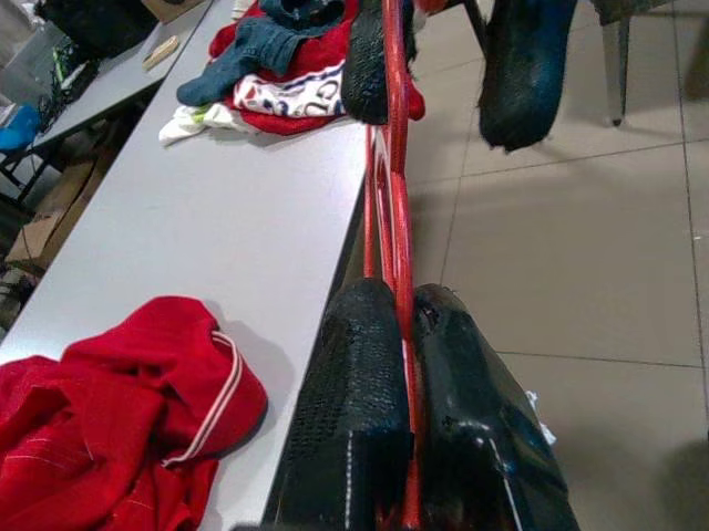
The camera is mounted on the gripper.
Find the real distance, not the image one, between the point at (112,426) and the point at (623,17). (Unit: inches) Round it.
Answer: 46
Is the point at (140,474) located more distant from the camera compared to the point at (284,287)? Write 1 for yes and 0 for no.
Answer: 0
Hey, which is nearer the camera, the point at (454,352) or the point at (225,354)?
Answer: point at (454,352)
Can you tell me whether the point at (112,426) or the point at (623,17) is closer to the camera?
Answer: point at (112,426)
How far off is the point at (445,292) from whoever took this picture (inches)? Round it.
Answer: 3
